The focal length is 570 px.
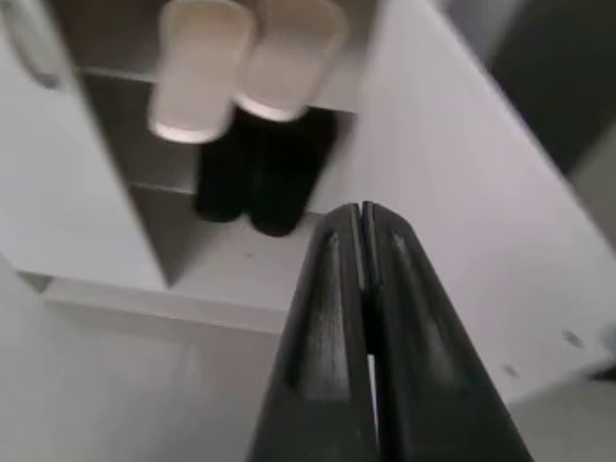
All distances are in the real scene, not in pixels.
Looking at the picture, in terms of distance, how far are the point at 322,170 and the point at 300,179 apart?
0.034 metres

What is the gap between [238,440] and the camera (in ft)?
3.516

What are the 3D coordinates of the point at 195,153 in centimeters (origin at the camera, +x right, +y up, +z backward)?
(-15.6, 10.7, -80.1)

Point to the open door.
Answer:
(499, 240)

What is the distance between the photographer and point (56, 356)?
1121 mm

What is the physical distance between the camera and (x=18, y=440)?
105.5cm

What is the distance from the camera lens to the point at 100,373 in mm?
1116

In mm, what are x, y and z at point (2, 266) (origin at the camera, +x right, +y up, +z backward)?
(-617, -74, -1164)

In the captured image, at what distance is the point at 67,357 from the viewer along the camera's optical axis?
44.17 inches

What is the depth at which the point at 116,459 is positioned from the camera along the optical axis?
3.458 feet

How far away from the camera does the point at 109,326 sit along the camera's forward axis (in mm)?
1152

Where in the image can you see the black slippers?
[263,177]

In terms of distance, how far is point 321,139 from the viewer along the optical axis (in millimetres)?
777
